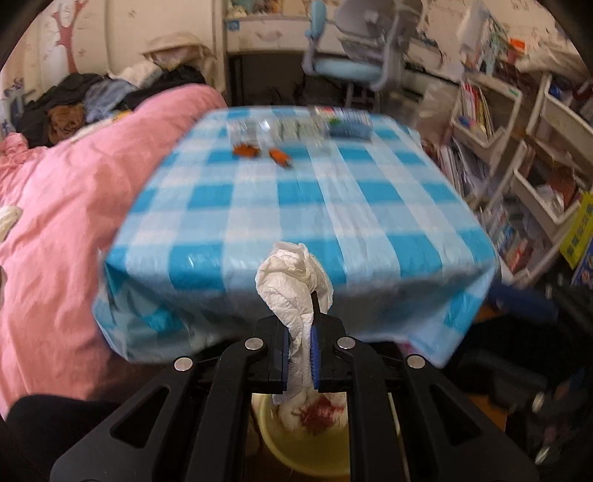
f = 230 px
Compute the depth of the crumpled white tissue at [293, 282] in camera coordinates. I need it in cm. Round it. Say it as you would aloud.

ten centimetres

